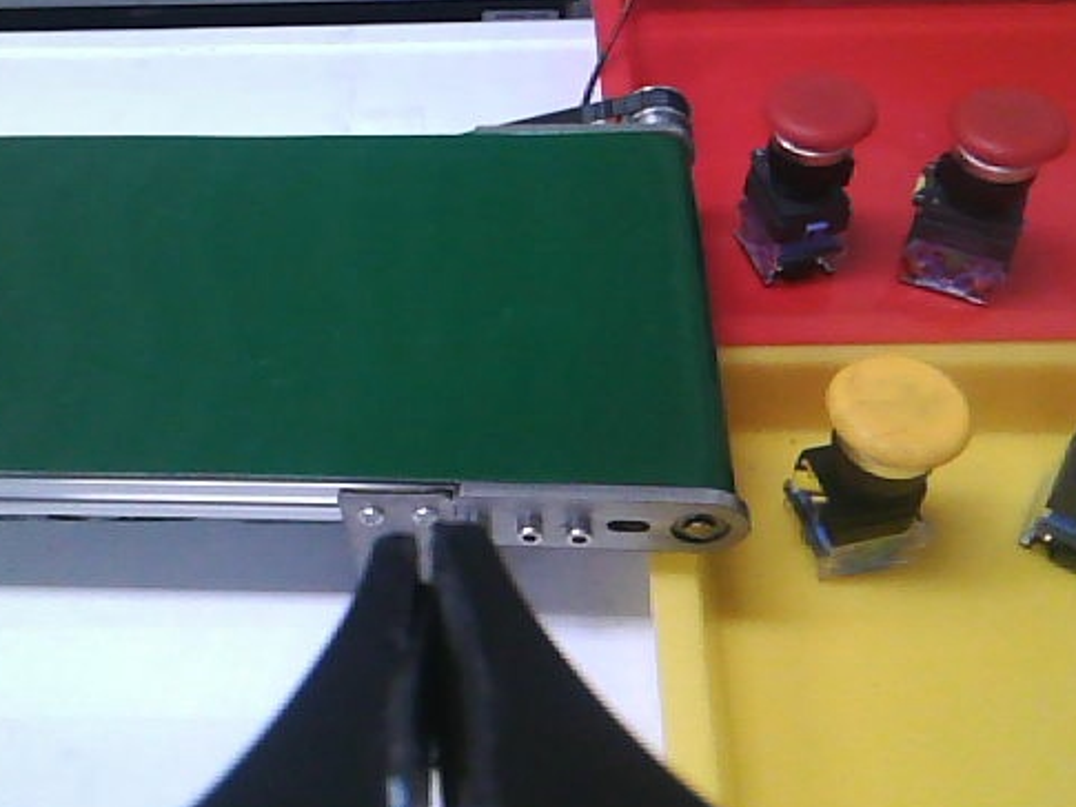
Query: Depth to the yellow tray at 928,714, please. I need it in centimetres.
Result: That's 32.2 centimeters.
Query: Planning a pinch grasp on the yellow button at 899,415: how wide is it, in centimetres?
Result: 3.7 centimeters or so.
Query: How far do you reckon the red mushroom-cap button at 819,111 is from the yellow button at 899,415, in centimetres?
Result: The distance is about 12.7 centimeters.
